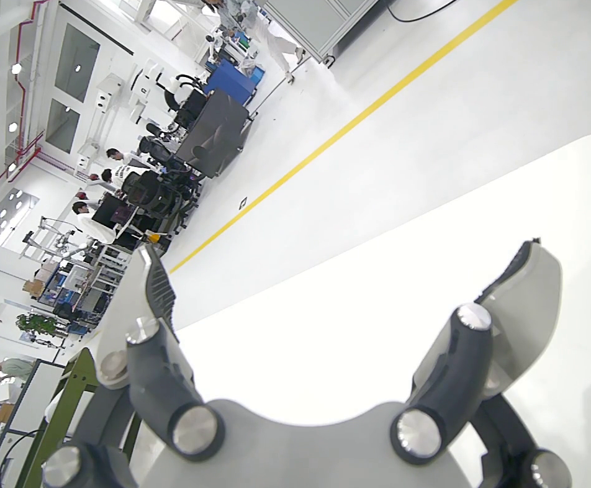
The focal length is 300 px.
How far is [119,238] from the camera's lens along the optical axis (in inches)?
139.96

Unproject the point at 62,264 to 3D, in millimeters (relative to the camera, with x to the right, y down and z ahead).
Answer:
(-3264, 290, 4286)

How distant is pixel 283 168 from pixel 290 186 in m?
0.360

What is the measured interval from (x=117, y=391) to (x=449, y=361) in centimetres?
8.7

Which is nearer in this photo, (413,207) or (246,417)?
(246,417)

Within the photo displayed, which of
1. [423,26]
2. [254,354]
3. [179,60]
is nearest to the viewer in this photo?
[254,354]

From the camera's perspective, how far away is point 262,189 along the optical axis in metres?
2.667

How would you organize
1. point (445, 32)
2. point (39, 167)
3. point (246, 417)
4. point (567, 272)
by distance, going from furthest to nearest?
point (39, 167) → point (445, 32) → point (567, 272) → point (246, 417)

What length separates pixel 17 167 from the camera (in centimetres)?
577.7

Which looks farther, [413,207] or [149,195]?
[149,195]

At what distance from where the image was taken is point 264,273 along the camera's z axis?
199.3 cm

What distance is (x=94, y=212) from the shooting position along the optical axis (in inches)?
137.18

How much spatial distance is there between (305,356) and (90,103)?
7.015 metres

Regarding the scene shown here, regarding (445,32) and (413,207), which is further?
(445,32)

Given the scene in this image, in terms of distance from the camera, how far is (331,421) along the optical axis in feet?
1.095

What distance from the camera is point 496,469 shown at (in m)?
0.069

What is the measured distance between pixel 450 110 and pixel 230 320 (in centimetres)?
130.3

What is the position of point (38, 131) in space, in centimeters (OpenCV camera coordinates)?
(-506.9, -218.8, 578.8)

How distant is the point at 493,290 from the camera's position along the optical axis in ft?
0.257

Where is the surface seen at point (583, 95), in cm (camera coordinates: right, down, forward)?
(90.7, -46.7, 77.0)

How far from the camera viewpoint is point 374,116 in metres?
1.790

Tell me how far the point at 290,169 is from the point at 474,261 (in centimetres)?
221.7

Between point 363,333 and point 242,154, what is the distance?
10.937ft
